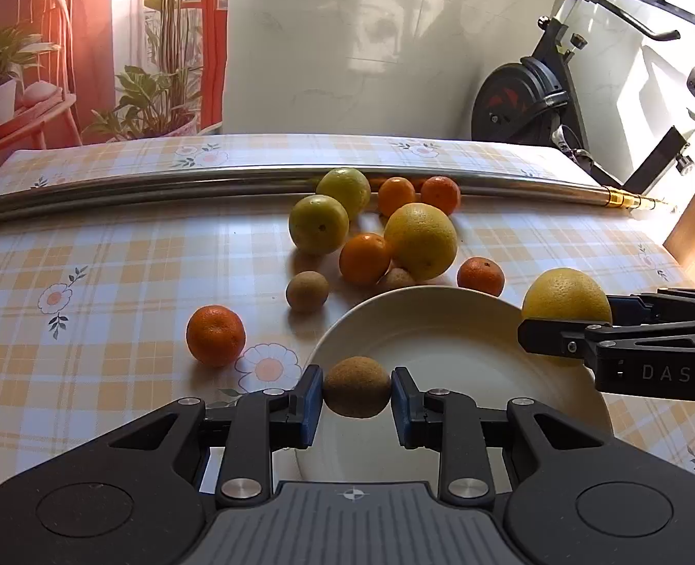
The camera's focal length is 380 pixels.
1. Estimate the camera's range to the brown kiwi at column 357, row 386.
137 mm
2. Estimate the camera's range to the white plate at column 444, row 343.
253 mm
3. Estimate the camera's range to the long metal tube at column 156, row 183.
314 mm
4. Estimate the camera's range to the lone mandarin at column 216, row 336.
206 mm
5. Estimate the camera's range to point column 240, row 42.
1111 mm
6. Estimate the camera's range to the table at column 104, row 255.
271 mm
